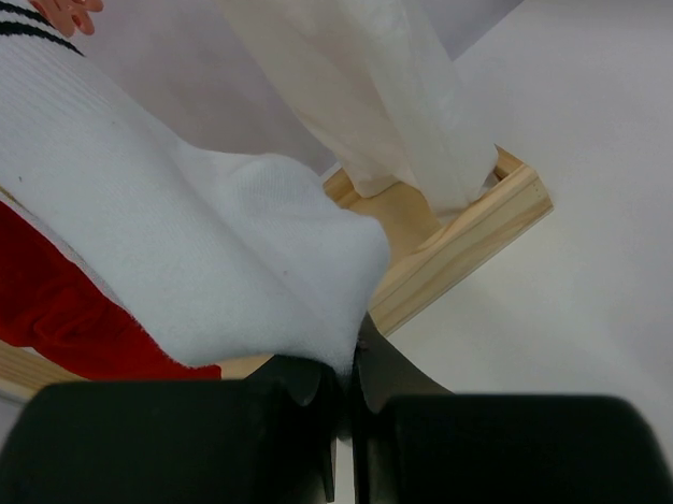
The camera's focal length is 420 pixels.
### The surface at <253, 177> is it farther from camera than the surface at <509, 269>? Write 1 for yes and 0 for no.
0

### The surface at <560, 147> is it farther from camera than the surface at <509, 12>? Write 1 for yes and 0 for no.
0

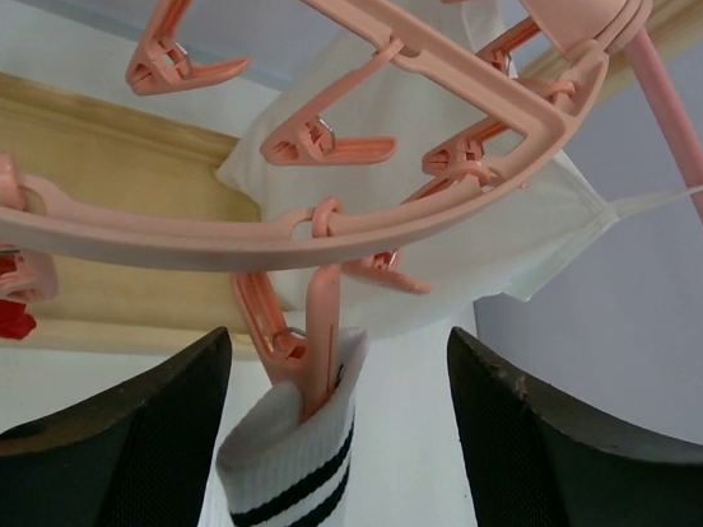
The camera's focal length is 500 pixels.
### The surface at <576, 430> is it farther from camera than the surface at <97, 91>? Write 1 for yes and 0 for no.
0

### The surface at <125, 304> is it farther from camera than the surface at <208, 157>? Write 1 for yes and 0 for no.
0

